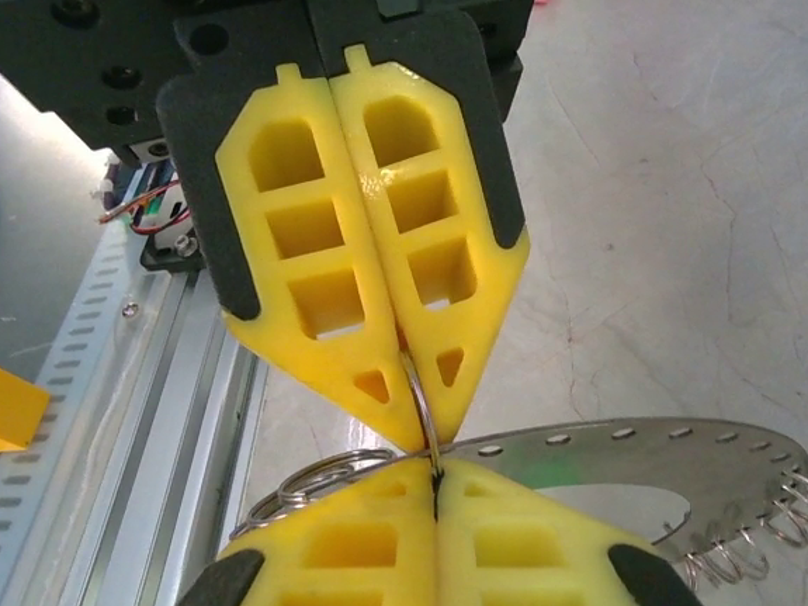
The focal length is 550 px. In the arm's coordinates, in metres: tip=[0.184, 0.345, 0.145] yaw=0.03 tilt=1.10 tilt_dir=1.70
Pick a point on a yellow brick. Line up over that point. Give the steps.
Yellow brick: pixel (14, 404)
Going straight down, the gripper lands at: (508, 592)
Gap right in the image ≈ -0.244 m
Gap up in the image ≈ 0.090 m
Image right, in the arm's axes = (cos(yaw), sin(yaw)) = (cos(0.03), sin(0.03)) = (1.000, 0.030)
Image up, in the arm's axes = (-sin(yaw), cos(yaw)) = (-0.030, 1.000)
Move = gap right * image right + gap up * image up = -0.244 * (1.000, 0.030) + 0.090 * (-0.030, 1.000) = (-0.247, 0.083) m
Target = tip + move = (0.184, 0.345) + (-0.247, 0.083) = (-0.063, 0.428) m
Distance to move = sqrt((-0.247)^2 + 0.083^2) = 0.261 m
Already lined up (within 0.02 m)? 0.261 >= 0.02, so no
